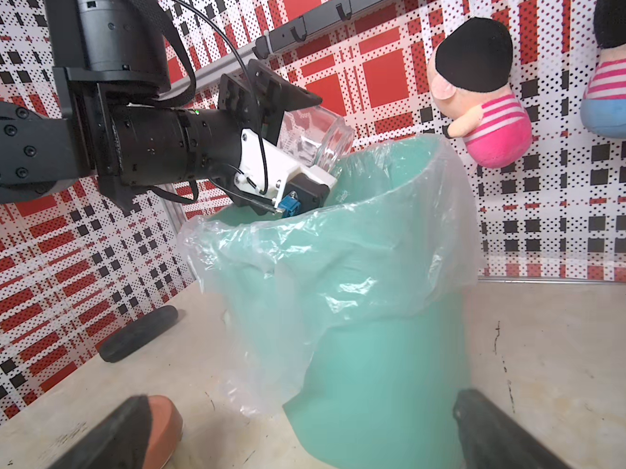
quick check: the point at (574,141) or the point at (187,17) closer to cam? The point at (574,141).
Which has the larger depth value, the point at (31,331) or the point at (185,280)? The point at (185,280).
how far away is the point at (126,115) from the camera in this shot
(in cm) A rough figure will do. 22 cm.
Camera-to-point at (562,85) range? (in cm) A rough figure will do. 45 cm.
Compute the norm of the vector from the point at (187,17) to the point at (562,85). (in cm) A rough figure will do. 68 cm.
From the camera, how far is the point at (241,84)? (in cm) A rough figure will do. 28 cm.
